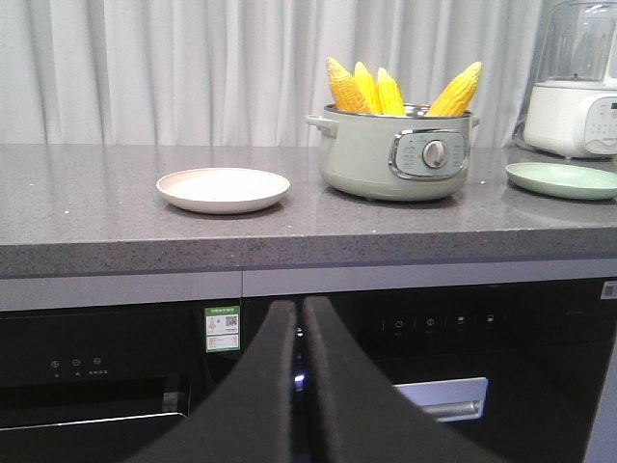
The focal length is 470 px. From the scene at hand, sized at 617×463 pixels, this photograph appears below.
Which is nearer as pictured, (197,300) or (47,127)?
(197,300)

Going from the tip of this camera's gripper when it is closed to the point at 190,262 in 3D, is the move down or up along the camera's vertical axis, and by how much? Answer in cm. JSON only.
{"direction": "down", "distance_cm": 3.5}

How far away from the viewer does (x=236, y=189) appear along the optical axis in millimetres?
754

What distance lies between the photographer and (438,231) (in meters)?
0.62

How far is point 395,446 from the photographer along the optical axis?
0.06 m

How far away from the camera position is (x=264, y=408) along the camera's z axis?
0.235 ft

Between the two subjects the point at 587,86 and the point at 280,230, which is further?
the point at 587,86

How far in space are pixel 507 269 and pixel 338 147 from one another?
299mm

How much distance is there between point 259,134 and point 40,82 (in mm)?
508

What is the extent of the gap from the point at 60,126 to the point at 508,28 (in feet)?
3.66

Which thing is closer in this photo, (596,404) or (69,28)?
(596,404)

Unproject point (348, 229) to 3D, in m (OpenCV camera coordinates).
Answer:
(0.066, 0.026, 0.621)

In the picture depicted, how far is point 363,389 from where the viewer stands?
0.08 meters

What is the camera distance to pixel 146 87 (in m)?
1.11

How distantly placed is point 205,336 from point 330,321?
1.804 feet

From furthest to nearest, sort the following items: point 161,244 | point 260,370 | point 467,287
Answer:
point 467,287, point 161,244, point 260,370

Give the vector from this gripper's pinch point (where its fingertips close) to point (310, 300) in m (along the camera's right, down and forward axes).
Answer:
(0.003, -0.008, -0.006)

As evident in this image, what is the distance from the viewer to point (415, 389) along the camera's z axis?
27.93 inches

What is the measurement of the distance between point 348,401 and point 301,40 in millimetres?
1144

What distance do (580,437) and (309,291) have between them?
1.855 feet

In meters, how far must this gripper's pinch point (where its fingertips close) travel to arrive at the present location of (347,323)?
0.55

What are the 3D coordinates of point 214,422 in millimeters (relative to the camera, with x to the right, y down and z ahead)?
(-12, 30, 68)

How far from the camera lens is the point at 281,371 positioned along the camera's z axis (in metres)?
0.08

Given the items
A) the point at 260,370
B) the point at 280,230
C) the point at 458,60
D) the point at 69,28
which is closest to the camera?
the point at 260,370

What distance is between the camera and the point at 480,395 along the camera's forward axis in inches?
29.01

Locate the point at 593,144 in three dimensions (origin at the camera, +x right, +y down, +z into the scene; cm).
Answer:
(68.1, -14.9, 111.0)

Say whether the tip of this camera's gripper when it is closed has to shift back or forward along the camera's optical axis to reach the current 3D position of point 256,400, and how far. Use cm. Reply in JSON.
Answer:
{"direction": "back", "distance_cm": 4.6}
